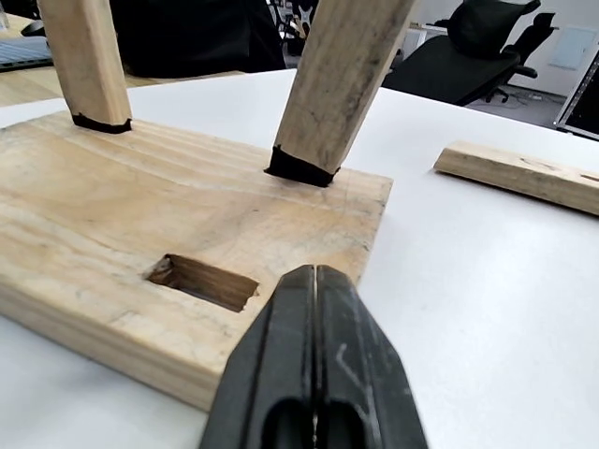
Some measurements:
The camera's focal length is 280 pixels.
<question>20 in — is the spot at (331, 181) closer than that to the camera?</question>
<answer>yes</answer>
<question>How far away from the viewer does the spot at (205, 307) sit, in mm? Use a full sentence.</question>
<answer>Seen from the camera, the spot at (205, 307) lies at a depth of 89 mm.</answer>
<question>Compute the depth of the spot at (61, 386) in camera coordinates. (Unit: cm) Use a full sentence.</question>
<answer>In camera coordinates, the spot at (61, 386) has a depth of 8.8 cm.</answer>
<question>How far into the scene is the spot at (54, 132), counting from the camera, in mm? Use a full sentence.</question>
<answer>The distance from the camera to the spot at (54, 132) is 170 mm.</answer>
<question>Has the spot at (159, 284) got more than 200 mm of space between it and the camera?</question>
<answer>no</answer>
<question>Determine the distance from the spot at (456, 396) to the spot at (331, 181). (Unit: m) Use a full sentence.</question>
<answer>The Euclidean distance from the spot at (456, 396) to the spot at (331, 181) measures 0.116 m.</answer>
